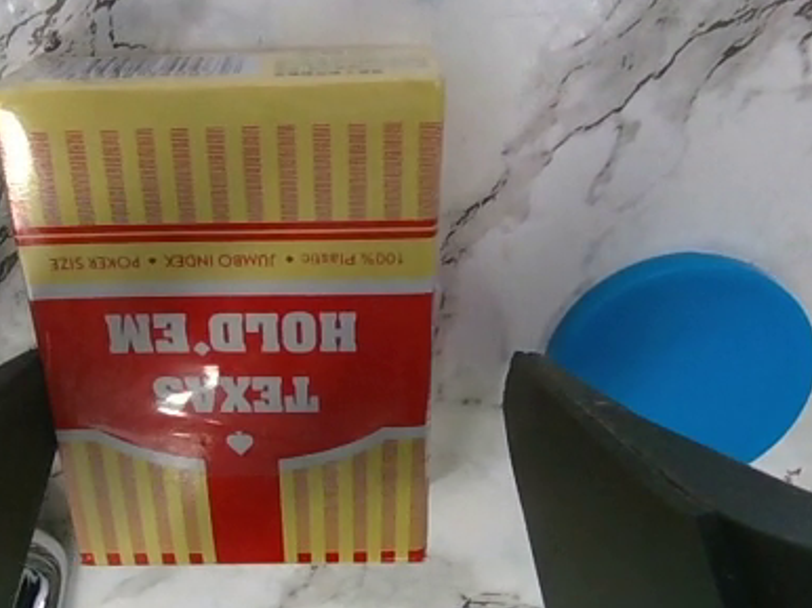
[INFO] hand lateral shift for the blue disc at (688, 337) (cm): 8 to the right
